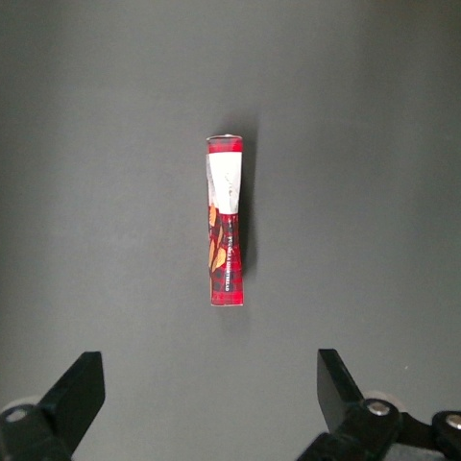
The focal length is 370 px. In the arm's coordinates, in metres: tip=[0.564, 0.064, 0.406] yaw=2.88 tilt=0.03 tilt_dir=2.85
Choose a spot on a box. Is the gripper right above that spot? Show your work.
Box: at (225, 230)
Spot straight below the gripper: (217, 235)
Error right in the image ≈ 0.009 m
Error up in the image ≈ 0.010 m
Image right, in the arm's axes = (cos(yaw), sin(yaw)) = (cos(2.88), sin(2.88)) = (-0.966, 0.259)
Image up, in the arm's axes = (-sin(yaw), cos(yaw)) = (-0.259, -0.966)
Move = error right * image right + error up * image up = 0.009 * (-0.966, 0.259) + 0.010 * (-0.259, -0.966) = (-0.011, -0.007) m
Target = tip + move = (0.564, 0.064) + (-0.011, -0.007) = (0.553, 0.057) m
Length of the move = sqrt((-0.011)^2 + (-0.007)^2) = 0.013 m
Lined up (within 0.02 m)? 0.013 < 0.02, so yes
